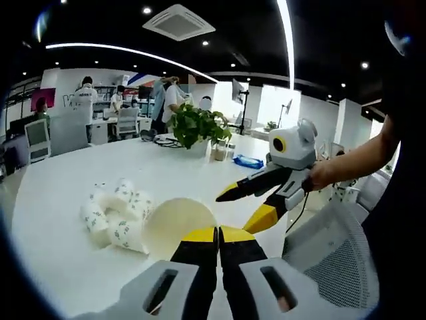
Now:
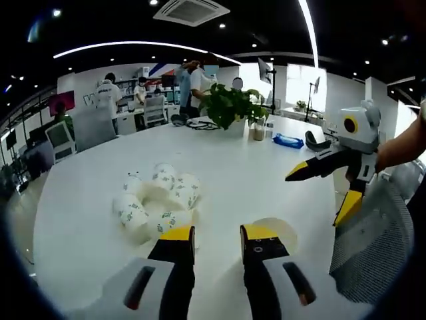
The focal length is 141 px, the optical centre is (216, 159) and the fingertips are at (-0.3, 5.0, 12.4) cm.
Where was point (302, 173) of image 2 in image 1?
[232, 193]
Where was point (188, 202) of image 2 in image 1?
[142, 214]
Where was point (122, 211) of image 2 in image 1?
[87, 217]
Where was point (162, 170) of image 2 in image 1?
[123, 184]
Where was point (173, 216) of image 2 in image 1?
[127, 224]
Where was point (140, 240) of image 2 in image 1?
[101, 243]
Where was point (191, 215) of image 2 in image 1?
[143, 225]
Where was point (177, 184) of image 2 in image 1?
[134, 198]
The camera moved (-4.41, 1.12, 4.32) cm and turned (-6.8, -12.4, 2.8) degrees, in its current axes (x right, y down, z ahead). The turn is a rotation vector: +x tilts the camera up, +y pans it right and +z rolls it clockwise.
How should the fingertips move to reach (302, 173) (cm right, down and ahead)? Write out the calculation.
Match in image 1: (232, 193)
Lens distortion: too large to triangulate
Depth ~ 21.4 cm
Right of the camera ~ 15.2 cm
Down from the camera ~ 2.4 cm
From the fingertips = (right, down, depth) - fingertips = (15.2, 2.4, 21.4) - (-0.3, 5.0, 12.4) = (15.5, -2.6, 9.0) cm
If I closed now, would that point be between the fingertips? no
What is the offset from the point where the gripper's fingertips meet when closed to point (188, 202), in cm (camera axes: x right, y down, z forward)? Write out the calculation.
Match in image 1: (142, 214)
Lens distortion: too large to triangulate
Depth ~ 28.0 cm
Right of the camera ~ -5.8 cm
Down from the camera ~ 8.9 cm
From the fingertips = (right, down, depth) - fingertips = (-5.8, 8.9, 28.0) - (-0.3, 5.0, 12.4) = (-5.5, 3.9, 15.6) cm
If I closed now, would that point be between the fingertips? no
